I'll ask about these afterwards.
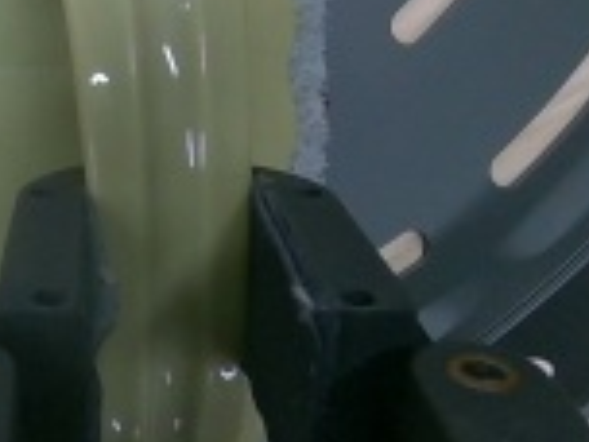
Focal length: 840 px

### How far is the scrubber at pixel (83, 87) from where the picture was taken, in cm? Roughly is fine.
Approximately 9cm.

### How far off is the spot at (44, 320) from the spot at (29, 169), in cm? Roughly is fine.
Approximately 4cm.

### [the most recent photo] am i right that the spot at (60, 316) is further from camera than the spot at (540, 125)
No.

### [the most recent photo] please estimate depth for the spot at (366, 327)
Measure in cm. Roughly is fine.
Approximately 8cm.

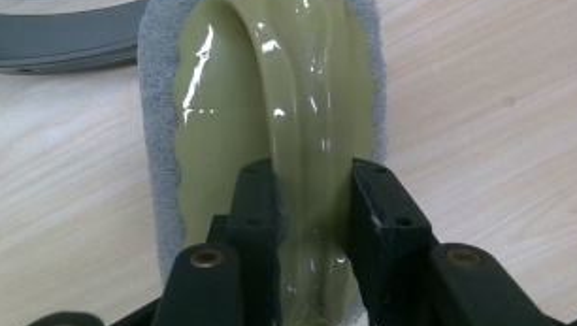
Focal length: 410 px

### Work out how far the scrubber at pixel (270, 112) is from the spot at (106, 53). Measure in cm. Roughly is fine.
Approximately 10cm.

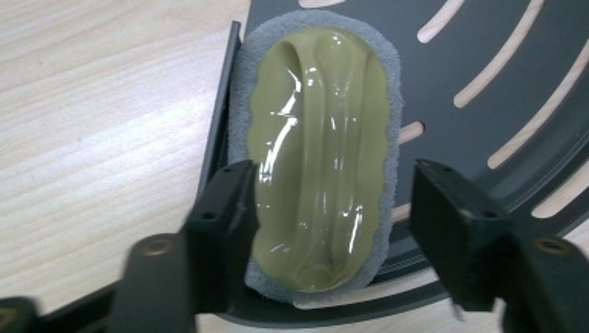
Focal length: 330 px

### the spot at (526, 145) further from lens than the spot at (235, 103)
Yes.

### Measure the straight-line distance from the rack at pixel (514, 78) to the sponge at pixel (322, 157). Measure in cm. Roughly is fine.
Approximately 13cm.

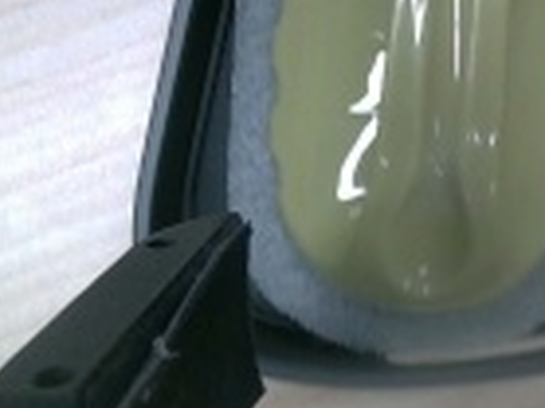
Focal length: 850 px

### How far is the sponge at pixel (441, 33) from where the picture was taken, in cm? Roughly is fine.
Approximately 15cm.

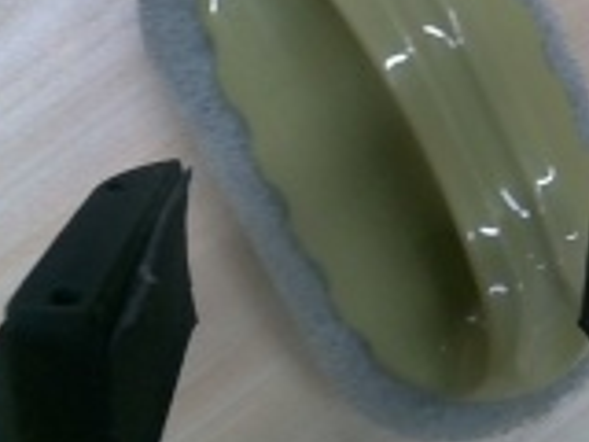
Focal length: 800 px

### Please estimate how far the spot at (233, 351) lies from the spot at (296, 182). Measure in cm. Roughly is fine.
Approximately 5cm.

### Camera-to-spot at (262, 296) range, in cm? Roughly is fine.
Approximately 19cm.

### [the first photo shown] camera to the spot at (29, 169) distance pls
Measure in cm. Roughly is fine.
Approximately 11cm.

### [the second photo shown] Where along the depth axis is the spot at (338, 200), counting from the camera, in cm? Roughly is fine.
Approximately 10cm.

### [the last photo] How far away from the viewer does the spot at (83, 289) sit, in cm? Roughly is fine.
Approximately 8cm.

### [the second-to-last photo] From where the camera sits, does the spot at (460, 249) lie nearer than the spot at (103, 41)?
Yes.

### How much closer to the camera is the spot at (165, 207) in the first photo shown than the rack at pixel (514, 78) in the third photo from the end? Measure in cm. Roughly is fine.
8cm.

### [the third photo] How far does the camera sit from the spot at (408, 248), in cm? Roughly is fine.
Approximately 18cm.

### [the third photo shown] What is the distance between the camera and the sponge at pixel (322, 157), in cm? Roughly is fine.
Approximately 14cm.

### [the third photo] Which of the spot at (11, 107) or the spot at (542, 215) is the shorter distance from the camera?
The spot at (11, 107).

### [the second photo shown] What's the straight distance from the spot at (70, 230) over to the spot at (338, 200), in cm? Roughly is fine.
Approximately 16cm.

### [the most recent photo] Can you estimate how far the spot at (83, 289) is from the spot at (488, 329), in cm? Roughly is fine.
Approximately 9cm.

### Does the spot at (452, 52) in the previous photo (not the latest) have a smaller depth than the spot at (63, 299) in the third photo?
Yes.

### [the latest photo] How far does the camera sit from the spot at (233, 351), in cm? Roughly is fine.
Approximately 19cm.

